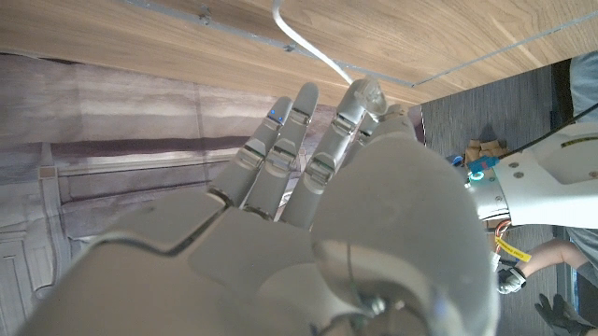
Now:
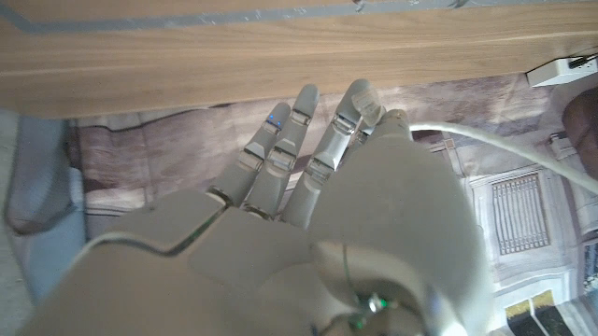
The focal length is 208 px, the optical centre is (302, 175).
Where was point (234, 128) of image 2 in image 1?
[79, 91]
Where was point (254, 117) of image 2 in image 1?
[109, 86]
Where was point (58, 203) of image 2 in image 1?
out of view
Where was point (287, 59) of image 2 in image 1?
[142, 39]
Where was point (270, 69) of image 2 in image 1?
[123, 42]
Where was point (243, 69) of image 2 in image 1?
[85, 32]
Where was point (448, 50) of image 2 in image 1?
[299, 79]
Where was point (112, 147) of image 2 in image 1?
out of view
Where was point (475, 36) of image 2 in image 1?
[313, 75]
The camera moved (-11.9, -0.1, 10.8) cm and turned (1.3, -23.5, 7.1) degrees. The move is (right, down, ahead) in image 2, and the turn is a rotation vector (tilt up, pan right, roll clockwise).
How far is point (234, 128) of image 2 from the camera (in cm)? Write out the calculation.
Match in image 1: (79, 91)
Lens distortion: small, but non-square pixels can throw off triangulation
Depth by eye: about 52.3 cm
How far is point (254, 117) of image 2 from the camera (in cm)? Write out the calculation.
Match in image 1: (109, 86)
Lens distortion: small, but non-square pixels can throw off triangulation
Depth by eye: about 53.0 cm
